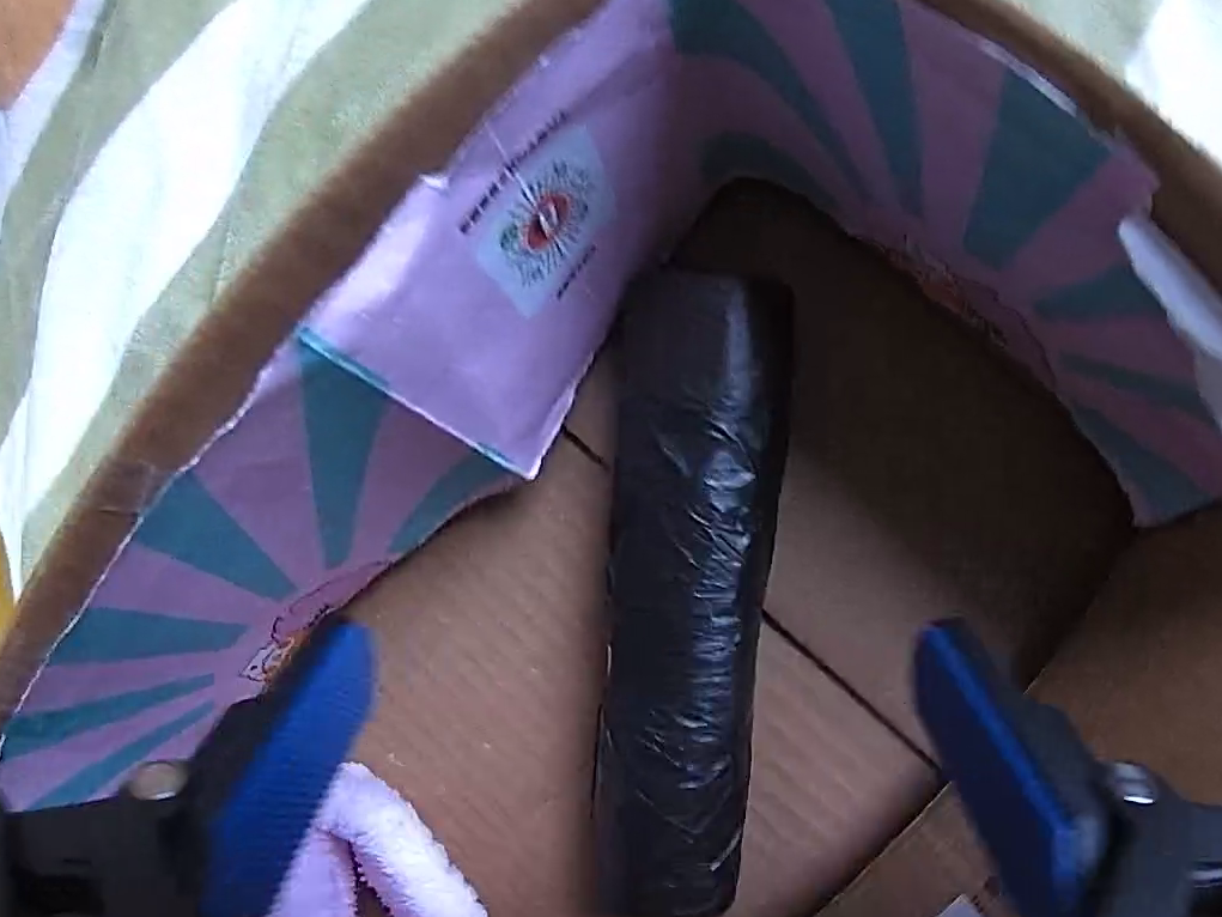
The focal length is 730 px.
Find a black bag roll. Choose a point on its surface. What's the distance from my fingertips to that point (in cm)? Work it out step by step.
Where the fingertips would meet: at (642, 630), depth ≈ 12.9 cm
Black bag roll: at (705, 344), depth ≈ 16.0 cm
Ahead = object depth - fingertip depth = 16.0 - 12.9 = 3.1 cm
Right of the fingertips ≈ 1.4 cm
Down from the fingertips ≈ -5.5 cm
Distance = √(ahead² + right² + down²) = √(3.1² + 1.4² + (-5.5)²) = 6.5 cm
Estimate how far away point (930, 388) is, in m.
0.162
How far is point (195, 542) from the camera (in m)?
0.113
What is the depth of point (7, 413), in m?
0.231
